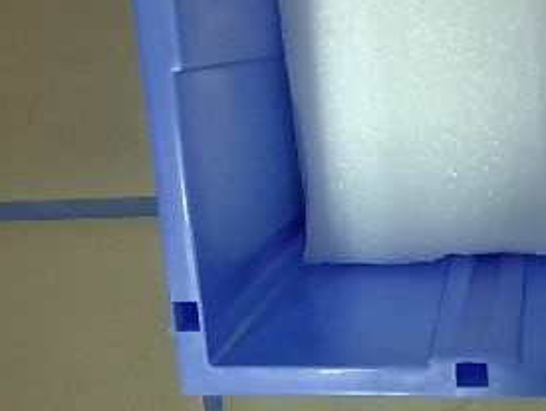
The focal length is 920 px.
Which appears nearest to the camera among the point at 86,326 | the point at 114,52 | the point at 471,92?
the point at 471,92

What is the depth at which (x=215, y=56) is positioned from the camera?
0.325m

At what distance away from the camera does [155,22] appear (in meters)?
0.294

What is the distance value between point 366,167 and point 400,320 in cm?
8.2

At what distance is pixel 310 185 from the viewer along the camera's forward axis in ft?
1.315

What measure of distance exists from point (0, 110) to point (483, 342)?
0.896 ft

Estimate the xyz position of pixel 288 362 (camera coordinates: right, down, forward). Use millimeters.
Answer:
(5, 53, 312)

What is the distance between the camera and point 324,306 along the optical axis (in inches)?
14.16

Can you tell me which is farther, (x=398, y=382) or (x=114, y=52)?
(x=114, y=52)

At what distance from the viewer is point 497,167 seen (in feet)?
1.242

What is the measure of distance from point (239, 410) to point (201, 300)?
0.574 ft

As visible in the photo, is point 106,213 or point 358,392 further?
point 106,213

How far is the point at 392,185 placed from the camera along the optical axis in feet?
1.284

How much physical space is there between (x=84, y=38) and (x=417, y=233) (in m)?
0.181

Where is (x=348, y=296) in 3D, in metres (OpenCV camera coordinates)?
(0.030, 0.037, 0.367)

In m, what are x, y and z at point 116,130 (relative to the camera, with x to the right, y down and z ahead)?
(-0.073, -0.035, 0.454)

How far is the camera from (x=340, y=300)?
0.365 meters

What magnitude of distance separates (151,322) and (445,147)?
0.590 ft

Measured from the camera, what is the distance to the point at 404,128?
15.16 inches

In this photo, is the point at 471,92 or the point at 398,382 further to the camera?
the point at 471,92

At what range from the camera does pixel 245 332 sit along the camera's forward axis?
0.339 metres

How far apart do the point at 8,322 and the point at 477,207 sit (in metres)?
0.253

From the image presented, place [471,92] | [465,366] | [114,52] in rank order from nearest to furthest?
[465,366] < [471,92] < [114,52]
